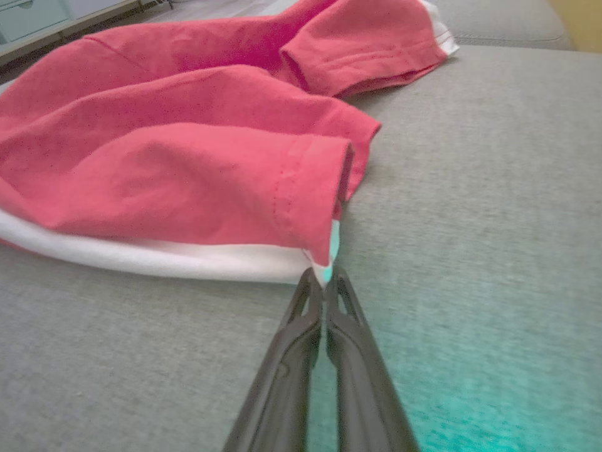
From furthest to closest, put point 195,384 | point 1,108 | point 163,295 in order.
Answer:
1. point 1,108
2. point 163,295
3. point 195,384

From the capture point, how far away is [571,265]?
0.10 meters

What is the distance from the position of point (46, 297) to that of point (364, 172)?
0.15 metres

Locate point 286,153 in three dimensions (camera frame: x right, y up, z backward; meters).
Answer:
(-0.005, 0.025, -0.109)

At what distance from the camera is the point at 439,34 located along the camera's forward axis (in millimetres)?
236

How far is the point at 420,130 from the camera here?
167 mm

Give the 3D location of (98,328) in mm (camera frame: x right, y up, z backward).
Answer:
(-77, -39, -118)

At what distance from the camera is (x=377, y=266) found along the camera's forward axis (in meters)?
0.11

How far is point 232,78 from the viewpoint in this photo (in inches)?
6.50

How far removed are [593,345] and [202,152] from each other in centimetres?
14.3

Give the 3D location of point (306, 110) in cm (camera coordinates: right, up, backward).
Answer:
(0.3, 5.7, -15.7)

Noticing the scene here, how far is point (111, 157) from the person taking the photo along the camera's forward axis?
14.4 centimetres

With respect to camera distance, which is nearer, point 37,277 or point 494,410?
point 494,410

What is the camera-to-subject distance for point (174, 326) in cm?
11.3

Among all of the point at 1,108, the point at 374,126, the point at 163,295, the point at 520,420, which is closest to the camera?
the point at 520,420

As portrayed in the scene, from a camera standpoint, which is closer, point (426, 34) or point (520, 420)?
point (520, 420)

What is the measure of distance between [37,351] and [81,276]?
0.107 ft

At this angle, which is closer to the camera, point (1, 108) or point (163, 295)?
point (163, 295)

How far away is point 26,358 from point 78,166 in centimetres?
9.7

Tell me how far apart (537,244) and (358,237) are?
0.07 meters

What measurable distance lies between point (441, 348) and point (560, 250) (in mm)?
61

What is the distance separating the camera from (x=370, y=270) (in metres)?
0.11

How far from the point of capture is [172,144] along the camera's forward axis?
0.12 m
